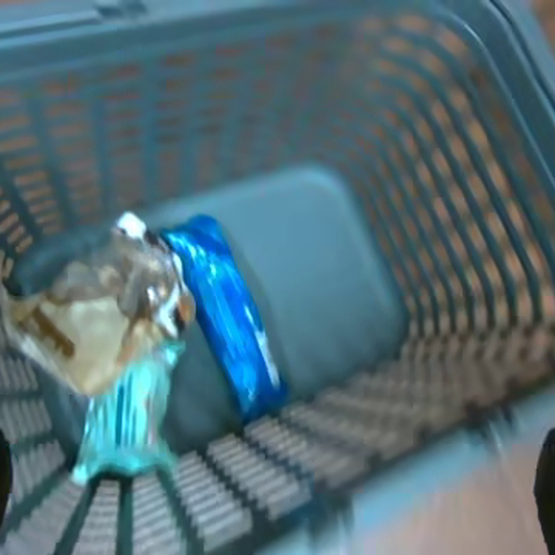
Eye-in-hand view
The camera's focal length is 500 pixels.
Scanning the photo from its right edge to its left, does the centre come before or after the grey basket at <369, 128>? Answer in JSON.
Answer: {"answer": "after"}
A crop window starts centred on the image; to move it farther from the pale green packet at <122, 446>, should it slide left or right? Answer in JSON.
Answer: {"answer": "right"}
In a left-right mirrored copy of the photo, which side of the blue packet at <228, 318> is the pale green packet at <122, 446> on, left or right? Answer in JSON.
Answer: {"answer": "right"}
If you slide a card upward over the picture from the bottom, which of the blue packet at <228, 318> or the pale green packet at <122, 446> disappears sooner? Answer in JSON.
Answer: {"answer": "the pale green packet"}
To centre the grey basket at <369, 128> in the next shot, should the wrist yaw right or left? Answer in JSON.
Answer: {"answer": "right"}
